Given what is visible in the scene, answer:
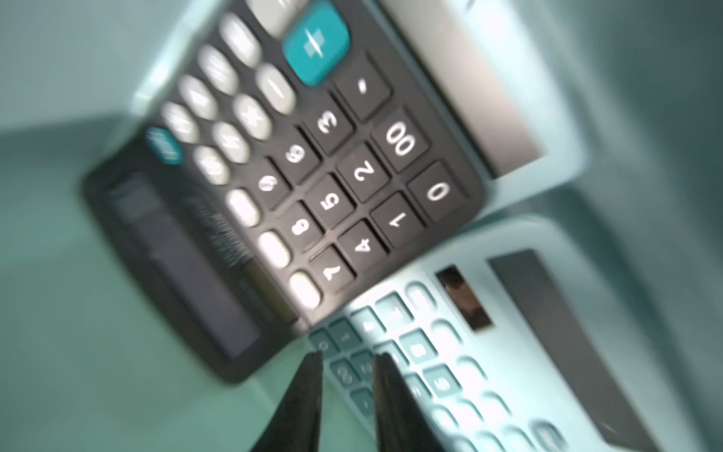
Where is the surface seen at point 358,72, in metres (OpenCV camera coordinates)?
(0.003, -0.049, 0.090)

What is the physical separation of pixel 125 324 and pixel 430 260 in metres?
0.140

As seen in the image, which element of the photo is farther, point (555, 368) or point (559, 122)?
point (555, 368)

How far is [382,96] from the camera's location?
0.295 feet

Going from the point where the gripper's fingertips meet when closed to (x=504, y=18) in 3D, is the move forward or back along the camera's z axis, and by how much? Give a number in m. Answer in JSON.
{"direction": "back", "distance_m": 0.018}

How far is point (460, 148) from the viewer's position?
89mm

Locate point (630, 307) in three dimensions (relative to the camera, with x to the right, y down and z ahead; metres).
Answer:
(0.104, 0.030, 0.094)

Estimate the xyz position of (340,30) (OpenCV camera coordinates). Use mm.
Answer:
(-3, -61, 87)

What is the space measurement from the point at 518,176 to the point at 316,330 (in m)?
0.130

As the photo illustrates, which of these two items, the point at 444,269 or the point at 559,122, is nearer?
the point at 559,122

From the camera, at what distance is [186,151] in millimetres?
116

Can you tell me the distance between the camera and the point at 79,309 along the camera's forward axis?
0.340ft

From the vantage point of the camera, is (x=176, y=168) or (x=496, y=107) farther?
(x=176, y=168)

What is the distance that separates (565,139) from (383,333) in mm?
113

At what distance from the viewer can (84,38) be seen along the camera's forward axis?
0.082 meters

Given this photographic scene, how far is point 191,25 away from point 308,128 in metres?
0.059

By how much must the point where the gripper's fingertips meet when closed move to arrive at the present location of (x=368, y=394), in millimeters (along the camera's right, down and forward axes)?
(11, 51, 64)

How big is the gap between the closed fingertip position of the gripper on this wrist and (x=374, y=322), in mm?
46

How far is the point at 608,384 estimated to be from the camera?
104 millimetres

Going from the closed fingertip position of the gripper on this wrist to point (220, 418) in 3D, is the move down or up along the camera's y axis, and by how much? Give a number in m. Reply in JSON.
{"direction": "down", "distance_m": 0.040}

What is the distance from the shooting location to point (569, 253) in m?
0.093

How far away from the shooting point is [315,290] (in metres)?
0.117

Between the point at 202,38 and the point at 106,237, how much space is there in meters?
0.097

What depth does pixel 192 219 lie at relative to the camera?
0.122 meters

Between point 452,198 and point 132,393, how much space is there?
0.149 metres
